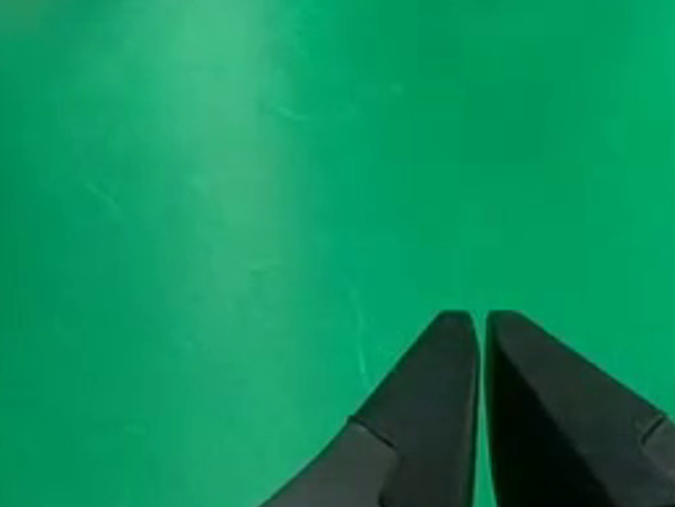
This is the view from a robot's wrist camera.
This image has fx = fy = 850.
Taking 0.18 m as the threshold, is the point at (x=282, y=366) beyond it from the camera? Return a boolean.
true
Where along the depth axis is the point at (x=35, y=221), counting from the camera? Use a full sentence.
Along the camera's viewing axis, the point at (x=35, y=221) is 0.466 m out.
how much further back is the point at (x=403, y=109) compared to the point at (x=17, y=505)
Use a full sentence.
Depth-wise, the point at (x=403, y=109) exceeds the point at (x=17, y=505) by 0.096 m.
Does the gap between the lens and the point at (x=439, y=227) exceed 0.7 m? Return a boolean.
false
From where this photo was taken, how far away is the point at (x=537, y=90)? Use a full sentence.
Along the camera's viewing axis, the point at (x=537, y=90) is 0.490 m out.
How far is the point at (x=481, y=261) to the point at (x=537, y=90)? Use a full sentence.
Measured point to point, the point at (x=481, y=261) and the point at (x=537, y=90) are 0.120 m apart.
